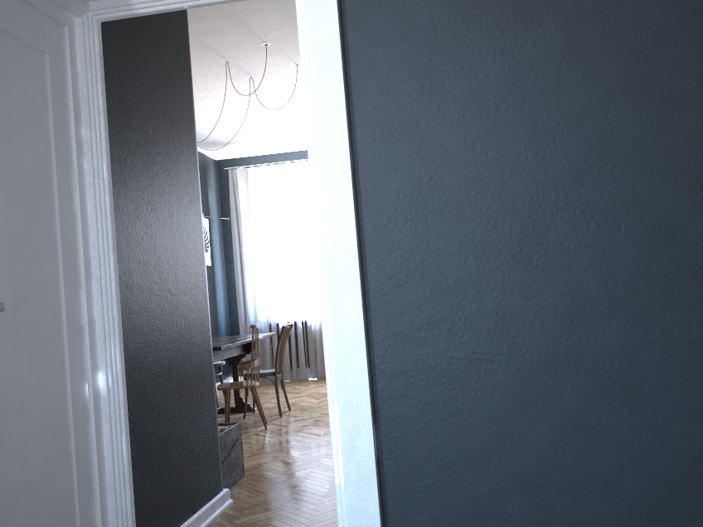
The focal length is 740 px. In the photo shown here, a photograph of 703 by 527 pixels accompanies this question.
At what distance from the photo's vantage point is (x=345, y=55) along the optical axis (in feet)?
5.48

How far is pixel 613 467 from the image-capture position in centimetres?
156

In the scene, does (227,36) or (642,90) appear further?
(227,36)

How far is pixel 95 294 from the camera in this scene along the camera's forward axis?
2.73 m

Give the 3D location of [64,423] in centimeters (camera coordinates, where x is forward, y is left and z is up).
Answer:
(251, 98, -54)

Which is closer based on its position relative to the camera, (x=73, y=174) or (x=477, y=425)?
(x=477, y=425)

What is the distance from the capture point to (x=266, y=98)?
281 inches

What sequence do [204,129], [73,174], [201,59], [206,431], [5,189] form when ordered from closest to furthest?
1. [5,189]
2. [73,174]
3. [206,431]
4. [201,59]
5. [204,129]

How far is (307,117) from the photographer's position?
1678mm

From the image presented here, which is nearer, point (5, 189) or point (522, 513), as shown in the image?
point (522, 513)

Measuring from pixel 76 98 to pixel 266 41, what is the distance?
3.03 meters

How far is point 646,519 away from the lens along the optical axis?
1.54m

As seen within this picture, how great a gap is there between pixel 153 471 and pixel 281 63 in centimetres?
395

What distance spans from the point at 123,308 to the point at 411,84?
5.81 feet

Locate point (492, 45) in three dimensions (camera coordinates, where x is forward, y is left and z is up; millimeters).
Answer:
(1619, -310, 482)

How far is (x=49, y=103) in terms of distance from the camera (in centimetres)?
259

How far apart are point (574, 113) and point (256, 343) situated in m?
4.92

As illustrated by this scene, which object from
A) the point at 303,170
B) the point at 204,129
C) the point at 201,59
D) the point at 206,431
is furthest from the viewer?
the point at 303,170

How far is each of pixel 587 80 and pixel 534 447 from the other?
800 millimetres

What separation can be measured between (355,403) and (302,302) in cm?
778

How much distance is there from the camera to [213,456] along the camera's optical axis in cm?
378

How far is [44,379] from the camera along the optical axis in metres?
2.42

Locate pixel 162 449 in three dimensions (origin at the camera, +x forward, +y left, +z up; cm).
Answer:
(318, 82, -80)
